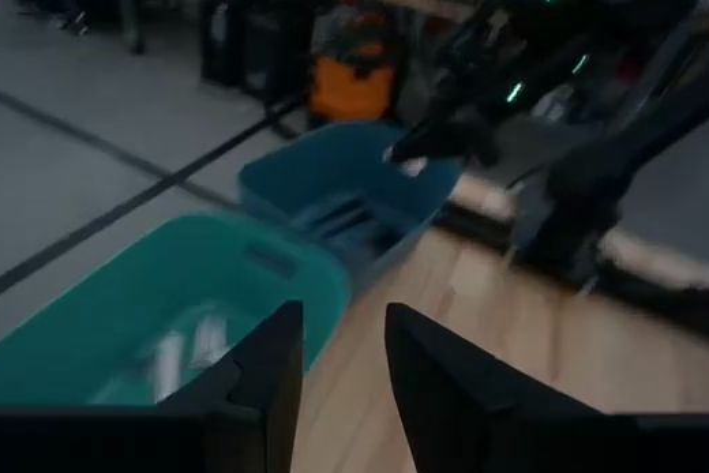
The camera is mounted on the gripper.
| sideways offset of the teal bin at (175, 300) from fingertips | 153 mm to the left |
| end effector to the teal bin at (175, 300) axial | 314 mm |
